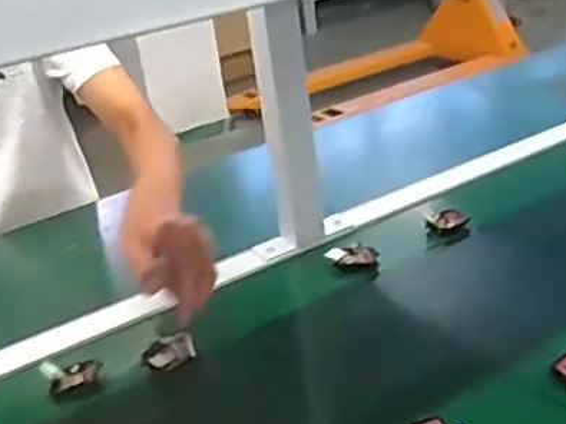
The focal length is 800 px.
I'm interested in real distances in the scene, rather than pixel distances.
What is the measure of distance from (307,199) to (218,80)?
1.90 metres

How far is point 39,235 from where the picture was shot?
111.4 centimetres

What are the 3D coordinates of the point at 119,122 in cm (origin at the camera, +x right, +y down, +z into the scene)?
(-19.8, -10.9, 98.3)

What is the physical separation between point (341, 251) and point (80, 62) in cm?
41.4

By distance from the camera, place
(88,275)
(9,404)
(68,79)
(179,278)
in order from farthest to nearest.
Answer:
(88,275)
(68,79)
(9,404)
(179,278)

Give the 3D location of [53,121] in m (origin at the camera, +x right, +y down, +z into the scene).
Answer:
(-0.297, -0.118, 1.054)

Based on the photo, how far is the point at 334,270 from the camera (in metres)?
0.84

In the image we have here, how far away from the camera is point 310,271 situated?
2.796 feet

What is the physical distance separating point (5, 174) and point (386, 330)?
0.56m

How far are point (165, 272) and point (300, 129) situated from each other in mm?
220

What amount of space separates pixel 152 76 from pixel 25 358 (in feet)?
6.82

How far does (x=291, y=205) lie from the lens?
87.9 cm

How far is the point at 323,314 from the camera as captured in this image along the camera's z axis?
80.9cm

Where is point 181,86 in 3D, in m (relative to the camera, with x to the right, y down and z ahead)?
(-0.344, -0.426, 2.730)

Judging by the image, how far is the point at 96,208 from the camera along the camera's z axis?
1.13 metres

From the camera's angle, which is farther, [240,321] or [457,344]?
[240,321]

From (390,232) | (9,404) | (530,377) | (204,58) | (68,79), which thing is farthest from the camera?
(204,58)

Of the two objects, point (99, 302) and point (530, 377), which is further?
point (99, 302)

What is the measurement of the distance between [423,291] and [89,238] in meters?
0.51

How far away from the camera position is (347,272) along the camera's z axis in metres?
0.84

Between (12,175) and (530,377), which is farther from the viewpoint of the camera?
(12,175)

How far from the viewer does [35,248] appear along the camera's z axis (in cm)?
111.7

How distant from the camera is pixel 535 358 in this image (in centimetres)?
66.3
